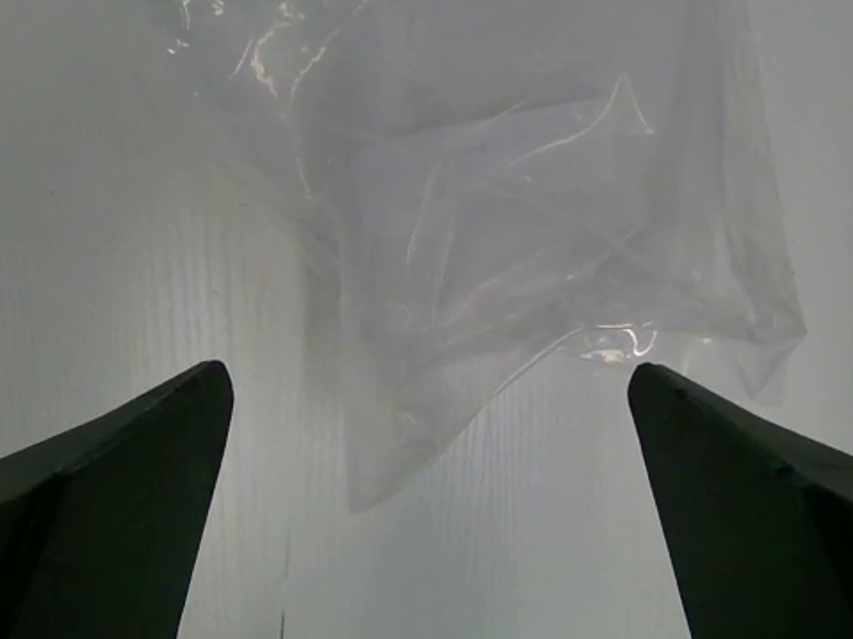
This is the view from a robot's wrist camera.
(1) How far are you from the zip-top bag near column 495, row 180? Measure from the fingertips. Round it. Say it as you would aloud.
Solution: Eighteen centimetres.
